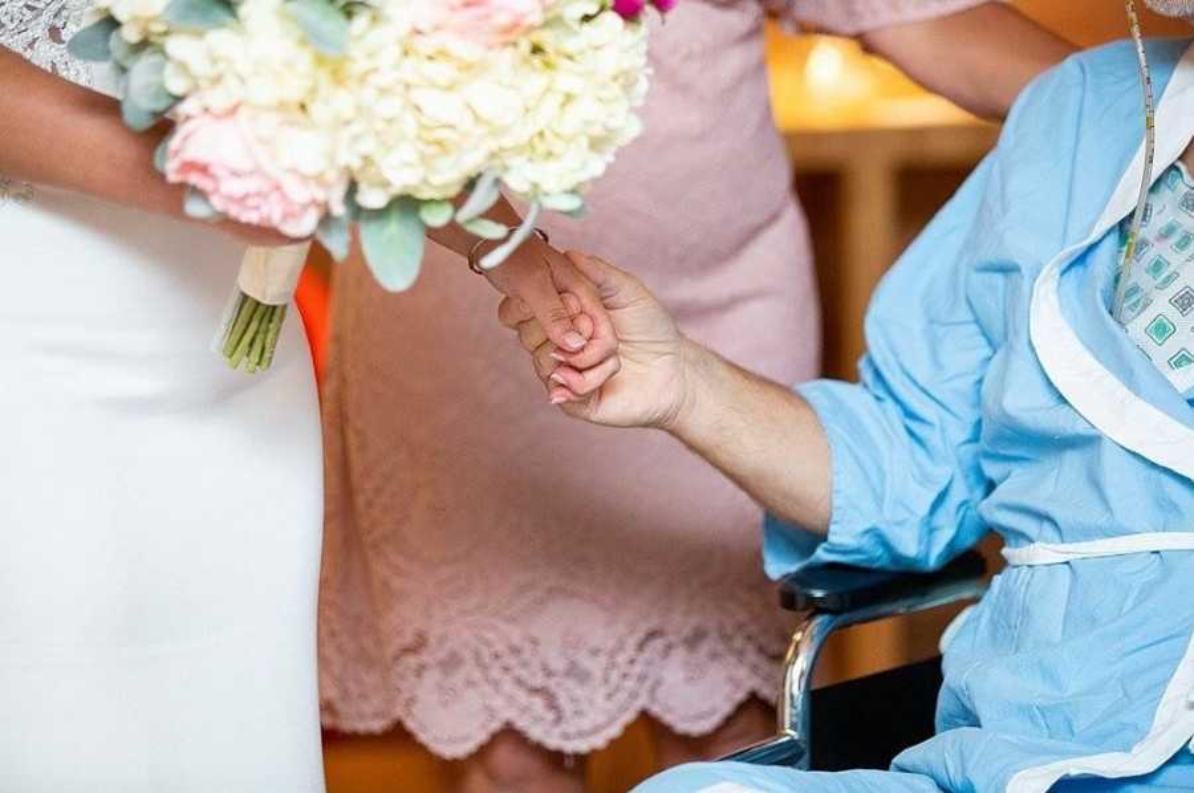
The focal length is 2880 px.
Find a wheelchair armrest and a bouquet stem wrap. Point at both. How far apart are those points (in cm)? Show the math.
Wheelchair armrest: at (845, 610), depth ≈ 240.2 cm
Bouquet stem wrap: at (260, 305), depth ≈ 206.9 cm
Difference in the image plane ≈ 51.0 cm
Depth difference = 240.2 - 206.9 = 33.3 cm
Distance = sqrt(difference in the image plane^2 + depth difference^2) = sqrt(51.0^2 + 33.3^2) = 60.9 cm
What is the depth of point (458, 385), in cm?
271.4
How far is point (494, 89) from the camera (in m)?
1.841
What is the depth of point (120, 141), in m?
1.964
